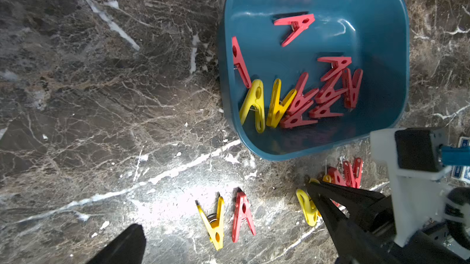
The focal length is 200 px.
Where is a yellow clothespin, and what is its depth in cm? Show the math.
Location: (306, 207)
Edge pixels: (296, 189), (316, 223)
Size in the image = sqrt((316 - 296)^2 + (223 - 189)^2) = 39 px
Physical size ≈ 5.4 cm
Depth = focal length * physical size / size in the image = 200 * 5.4 / 39 = 27.7 cm
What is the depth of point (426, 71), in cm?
38.2
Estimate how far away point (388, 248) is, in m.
0.169
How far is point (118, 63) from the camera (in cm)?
18.9
